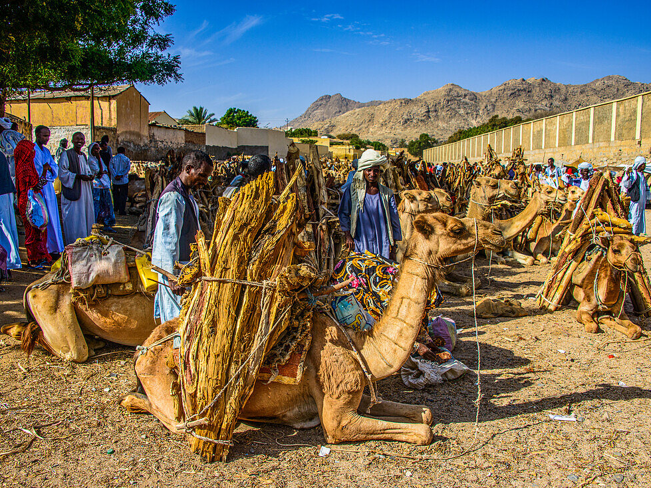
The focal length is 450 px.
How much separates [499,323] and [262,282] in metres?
4.42

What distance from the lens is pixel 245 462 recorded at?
291cm

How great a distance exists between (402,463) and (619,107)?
98.0ft

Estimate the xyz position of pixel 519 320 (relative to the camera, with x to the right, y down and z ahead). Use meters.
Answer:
(2.73, 1.08, 6.34)

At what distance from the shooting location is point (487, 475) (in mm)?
2866

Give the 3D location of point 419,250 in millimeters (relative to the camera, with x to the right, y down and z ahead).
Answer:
(649, 43, 3093)

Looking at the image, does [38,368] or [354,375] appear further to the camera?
[38,368]

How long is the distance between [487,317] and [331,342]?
160 inches

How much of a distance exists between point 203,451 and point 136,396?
895mm

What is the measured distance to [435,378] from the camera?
413 cm

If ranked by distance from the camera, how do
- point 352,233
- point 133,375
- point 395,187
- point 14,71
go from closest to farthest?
point 133,375 < point 352,233 < point 14,71 < point 395,187

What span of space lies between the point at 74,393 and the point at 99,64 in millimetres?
13524

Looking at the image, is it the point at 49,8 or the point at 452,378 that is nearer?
the point at 452,378

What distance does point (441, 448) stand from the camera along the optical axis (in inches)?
123

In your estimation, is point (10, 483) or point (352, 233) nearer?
point (10, 483)

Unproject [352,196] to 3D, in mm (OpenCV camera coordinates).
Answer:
(344, -602, 5678)

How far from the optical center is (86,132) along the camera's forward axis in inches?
833

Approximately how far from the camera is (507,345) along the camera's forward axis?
5331mm

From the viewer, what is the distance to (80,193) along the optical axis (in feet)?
28.1

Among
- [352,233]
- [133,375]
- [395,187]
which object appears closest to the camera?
[133,375]

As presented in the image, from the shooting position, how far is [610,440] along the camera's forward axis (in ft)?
10.8

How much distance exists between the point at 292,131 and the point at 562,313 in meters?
71.5

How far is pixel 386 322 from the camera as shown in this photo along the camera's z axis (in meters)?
3.15
